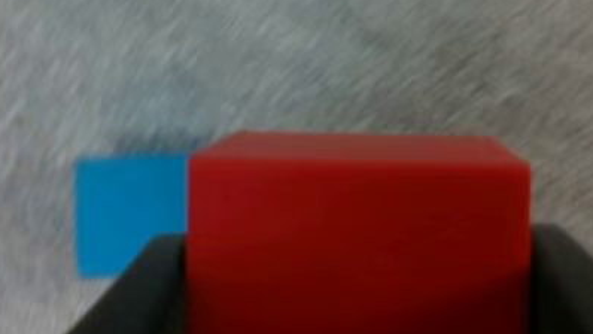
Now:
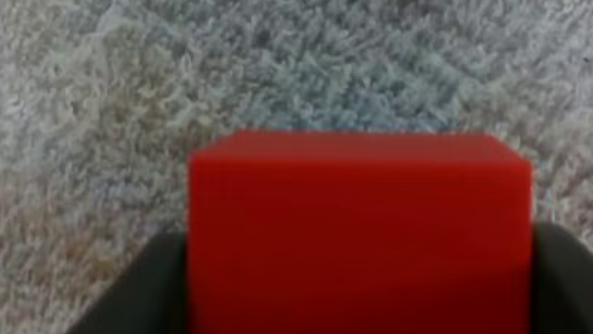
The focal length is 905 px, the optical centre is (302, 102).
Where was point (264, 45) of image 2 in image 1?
[105, 113]
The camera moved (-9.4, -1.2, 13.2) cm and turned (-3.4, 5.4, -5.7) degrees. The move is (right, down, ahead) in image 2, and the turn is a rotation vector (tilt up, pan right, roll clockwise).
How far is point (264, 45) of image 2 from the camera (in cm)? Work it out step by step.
Same point in image 1: (105, 113)
Lens distortion: small
With the camera's turn undone = (105, 113) rotated by (3.4, -5.4, 5.7) degrees = (16, 34)
Shift in x = 16 − 264 = -248 px
Pixels from centre = 16 − 302 = -286 px
Depth = (focal length × move right − pixels from centre × move ahead) / shift = (905 × (-9.4) − (-286) × 13.2) / (-248) = (-8507 − (-3775.2)) / (-248) = -4731.8 / (-248) = 19.1 cm
